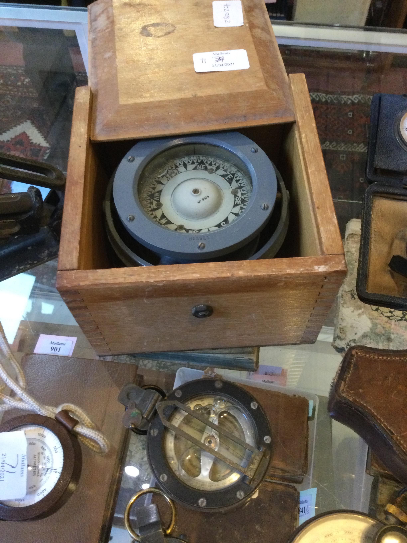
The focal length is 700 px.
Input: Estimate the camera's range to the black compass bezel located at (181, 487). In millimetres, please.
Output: approximately 472 millimetres
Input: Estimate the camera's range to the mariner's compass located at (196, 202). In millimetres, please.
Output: approximately 505 millimetres
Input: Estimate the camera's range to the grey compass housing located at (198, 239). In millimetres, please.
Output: approximately 480 millimetres
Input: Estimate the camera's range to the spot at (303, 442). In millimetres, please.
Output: approximately 516 millimetres
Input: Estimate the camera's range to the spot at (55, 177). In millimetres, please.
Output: approximately 578 millimetres
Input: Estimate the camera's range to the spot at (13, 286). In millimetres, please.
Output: approximately 622 millimetres
